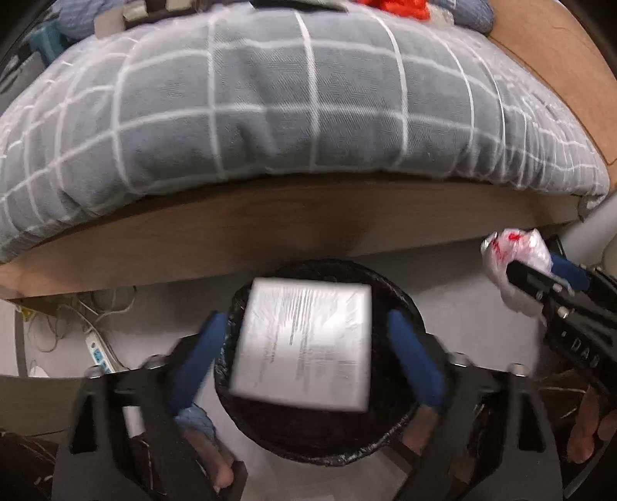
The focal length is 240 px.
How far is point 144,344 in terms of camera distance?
0.471 m

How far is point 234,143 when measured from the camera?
0.098 meters

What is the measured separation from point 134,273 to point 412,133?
316 mm

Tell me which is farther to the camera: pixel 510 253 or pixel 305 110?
pixel 510 253

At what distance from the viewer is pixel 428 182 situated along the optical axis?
176mm

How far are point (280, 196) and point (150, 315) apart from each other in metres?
0.545

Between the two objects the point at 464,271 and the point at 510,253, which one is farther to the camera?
the point at 464,271

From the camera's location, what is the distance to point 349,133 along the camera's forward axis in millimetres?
103

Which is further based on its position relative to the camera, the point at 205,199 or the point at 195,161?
the point at 205,199

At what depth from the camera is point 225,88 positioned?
0.270 ft

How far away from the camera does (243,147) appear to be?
0.330ft

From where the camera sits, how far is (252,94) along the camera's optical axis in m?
0.086

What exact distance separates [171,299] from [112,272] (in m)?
0.326

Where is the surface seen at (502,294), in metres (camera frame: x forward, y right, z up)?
(0.130, 0.146, -0.031)

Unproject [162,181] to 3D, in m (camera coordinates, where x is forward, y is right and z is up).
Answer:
(0.101, -0.073, 0.037)

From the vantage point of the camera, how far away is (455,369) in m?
0.065

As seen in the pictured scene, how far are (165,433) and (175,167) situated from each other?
0.355 ft
